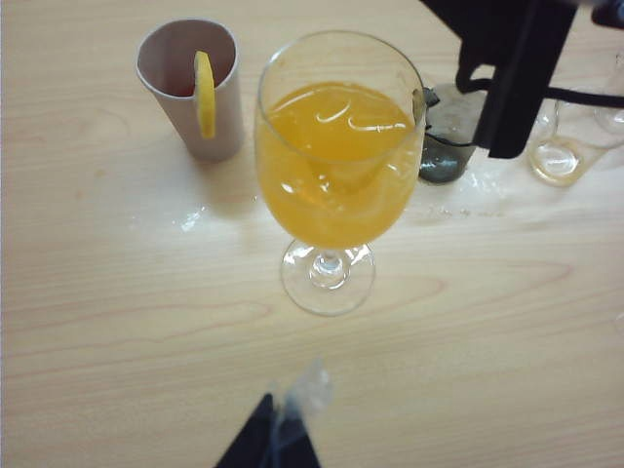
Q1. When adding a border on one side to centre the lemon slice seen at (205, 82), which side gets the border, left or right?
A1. left

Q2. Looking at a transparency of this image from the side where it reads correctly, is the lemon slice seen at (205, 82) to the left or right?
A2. left

